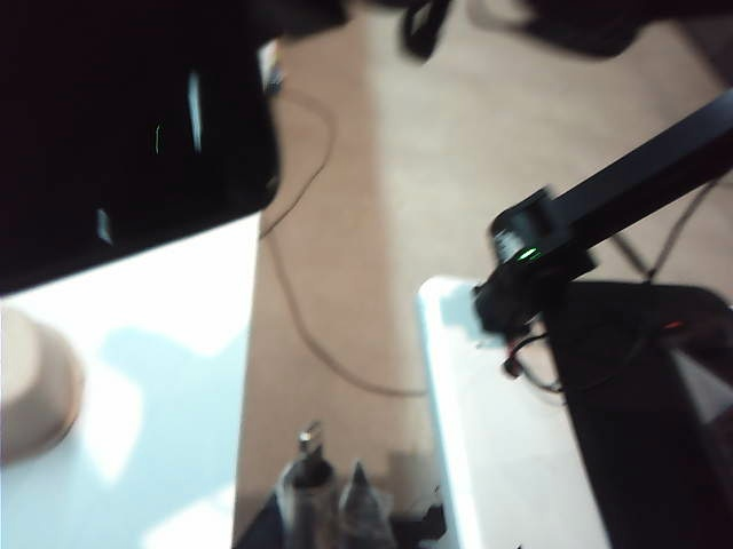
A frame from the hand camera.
[request] checking depth order, the spot at x=698, y=404 or the spot at x=627, y=333 nearer the camera?
[reply] The spot at x=698, y=404.
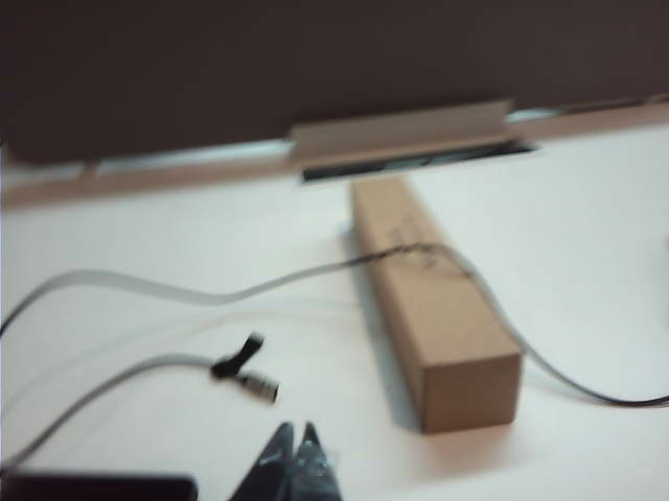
[request] checking depth order, the spot at x=488, y=445 or the spot at x=435, y=244 nearer the camera?
[reply] The spot at x=488, y=445.
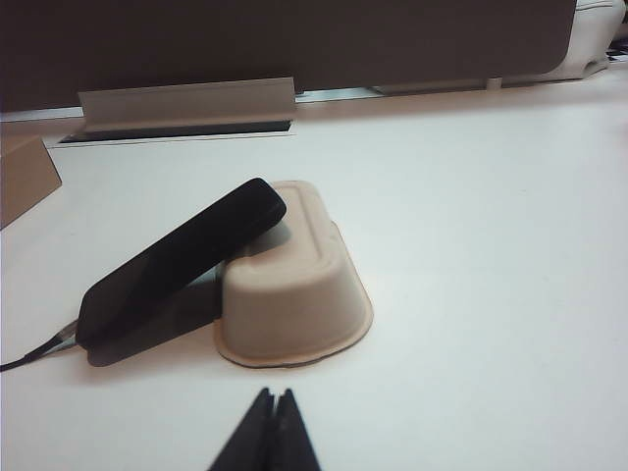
[request] checking depth order, the spot at x=538, y=372 or the spot at x=362, y=89 nearer the camera?
[reply] The spot at x=538, y=372.
